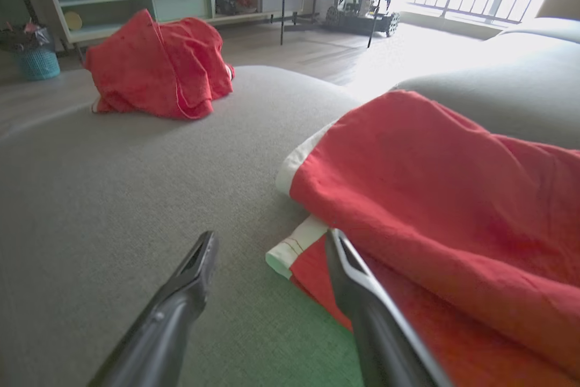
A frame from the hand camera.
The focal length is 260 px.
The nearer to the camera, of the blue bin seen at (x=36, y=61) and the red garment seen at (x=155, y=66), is the red garment.
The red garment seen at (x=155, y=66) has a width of 16.3 cm.
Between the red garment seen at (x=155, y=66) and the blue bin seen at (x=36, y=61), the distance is 170.0 cm.
